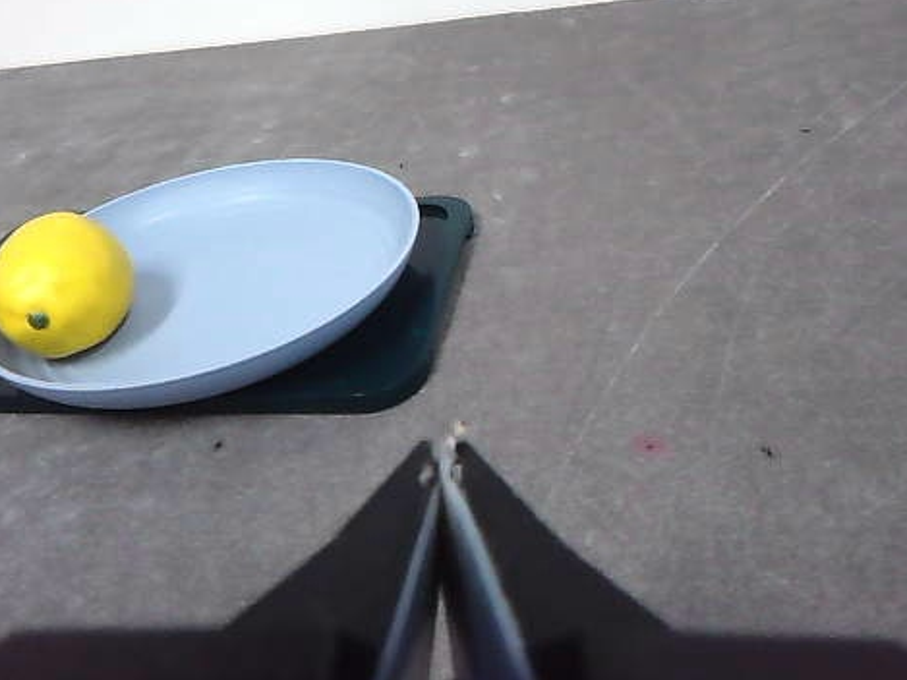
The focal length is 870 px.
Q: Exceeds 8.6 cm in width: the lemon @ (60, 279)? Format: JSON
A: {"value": false}
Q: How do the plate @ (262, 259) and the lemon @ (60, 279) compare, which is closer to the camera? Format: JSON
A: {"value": "lemon"}
